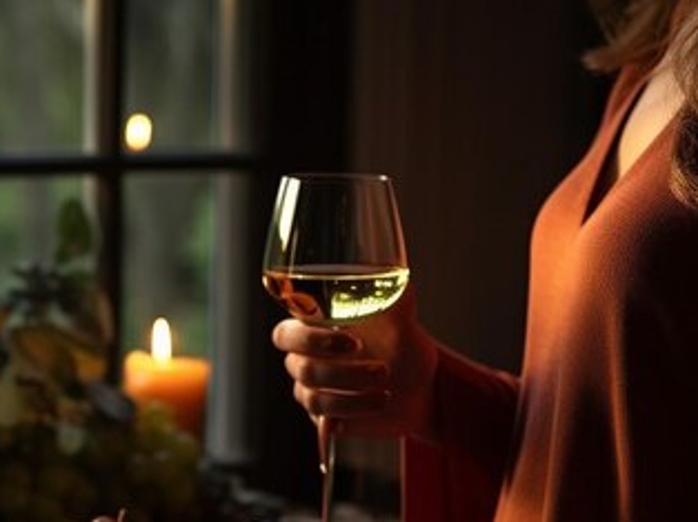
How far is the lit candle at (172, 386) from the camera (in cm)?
196.8
